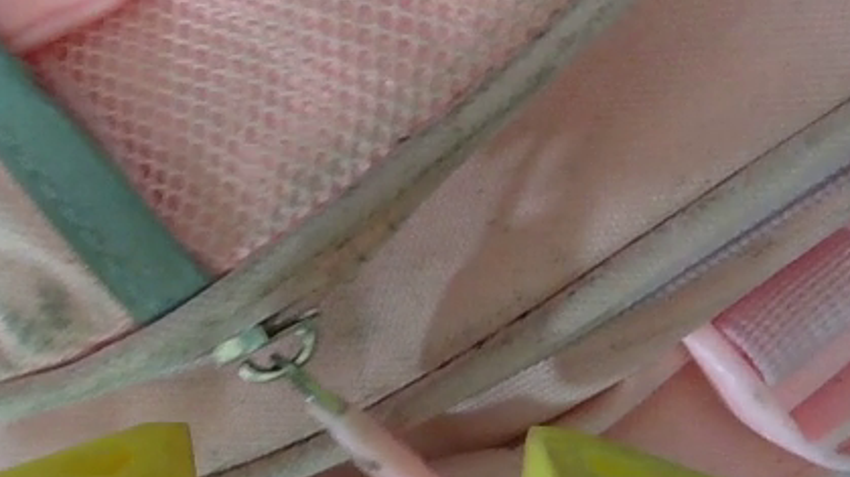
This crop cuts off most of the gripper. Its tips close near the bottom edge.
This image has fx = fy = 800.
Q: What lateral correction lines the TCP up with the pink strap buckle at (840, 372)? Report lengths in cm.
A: right 6.8 cm
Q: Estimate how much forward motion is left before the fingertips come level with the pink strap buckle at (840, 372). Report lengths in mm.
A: 19 mm
